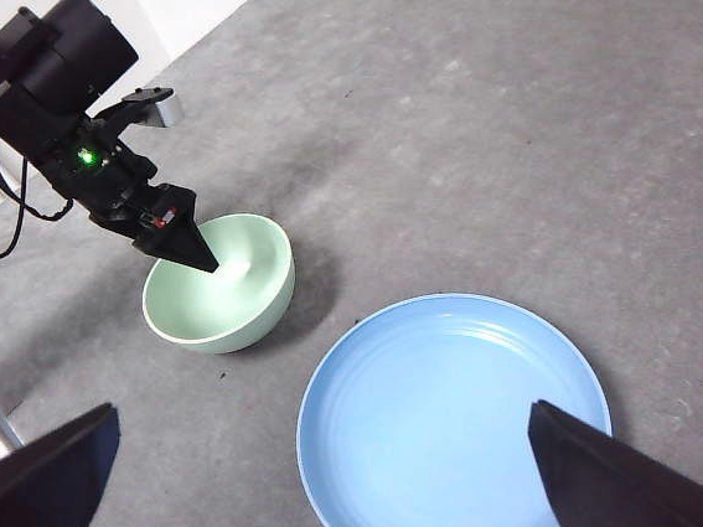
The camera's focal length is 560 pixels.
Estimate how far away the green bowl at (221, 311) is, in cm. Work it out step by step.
Physical size: about 13.0 cm
Edges: (164, 337), (286, 236)
Apparent size = sqrt((286 - 164)^2 + (337 - 236)^2) = 158 px
Distance from the camera = focal length * physical size / apparent size = 560 * 13.0 / 158 = 46.1 cm
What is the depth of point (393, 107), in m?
0.61
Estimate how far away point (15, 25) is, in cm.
34.4
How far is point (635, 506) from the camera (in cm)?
8.6
